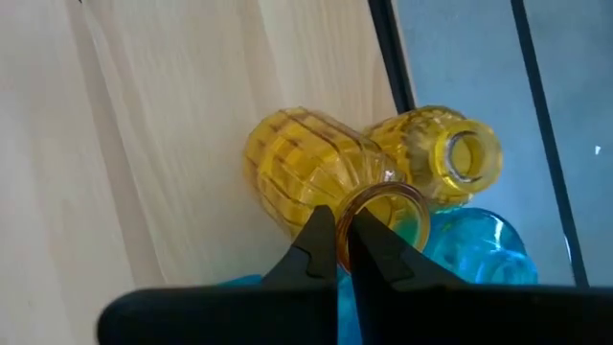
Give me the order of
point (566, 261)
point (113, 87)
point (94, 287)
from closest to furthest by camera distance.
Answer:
1. point (113, 87)
2. point (94, 287)
3. point (566, 261)

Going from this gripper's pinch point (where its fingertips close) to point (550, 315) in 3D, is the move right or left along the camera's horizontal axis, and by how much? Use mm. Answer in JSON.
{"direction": "right", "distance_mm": 19}

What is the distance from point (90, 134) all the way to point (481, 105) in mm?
1415

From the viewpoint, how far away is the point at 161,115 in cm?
20.6

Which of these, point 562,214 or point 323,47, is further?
point 562,214

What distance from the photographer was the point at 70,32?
9.20 inches

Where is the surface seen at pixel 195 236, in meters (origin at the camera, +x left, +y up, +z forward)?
(0.074, -0.042, 0.209)

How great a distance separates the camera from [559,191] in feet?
4.513

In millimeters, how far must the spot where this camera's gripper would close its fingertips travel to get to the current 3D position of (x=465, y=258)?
94

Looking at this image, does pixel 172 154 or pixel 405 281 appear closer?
pixel 405 281

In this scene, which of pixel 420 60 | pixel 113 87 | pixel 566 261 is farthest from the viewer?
pixel 566 261

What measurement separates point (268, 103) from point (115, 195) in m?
0.138

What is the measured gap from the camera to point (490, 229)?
0.563 ft

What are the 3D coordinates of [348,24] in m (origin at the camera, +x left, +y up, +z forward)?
(-0.033, 0.116, 0.241)

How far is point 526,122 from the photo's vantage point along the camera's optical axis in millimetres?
1345

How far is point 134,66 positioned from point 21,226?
14.3 cm

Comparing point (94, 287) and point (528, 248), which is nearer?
point (94, 287)

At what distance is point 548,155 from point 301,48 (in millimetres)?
1564

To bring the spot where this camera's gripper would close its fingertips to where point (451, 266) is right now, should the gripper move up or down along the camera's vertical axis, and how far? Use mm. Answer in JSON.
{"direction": "down", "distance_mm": 30}

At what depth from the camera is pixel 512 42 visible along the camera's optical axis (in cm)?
134.6

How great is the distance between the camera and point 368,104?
243mm

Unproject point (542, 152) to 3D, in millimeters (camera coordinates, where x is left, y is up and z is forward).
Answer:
(-1040, 93, 1357)

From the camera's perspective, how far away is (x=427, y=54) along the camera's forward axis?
49.21 inches

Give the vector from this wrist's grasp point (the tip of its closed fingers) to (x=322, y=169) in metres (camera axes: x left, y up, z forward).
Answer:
(0.004, 0.020, 0.005)

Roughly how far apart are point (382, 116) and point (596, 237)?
1.747 meters

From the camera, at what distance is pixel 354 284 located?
0.089 m

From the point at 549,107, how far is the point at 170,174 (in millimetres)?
1681
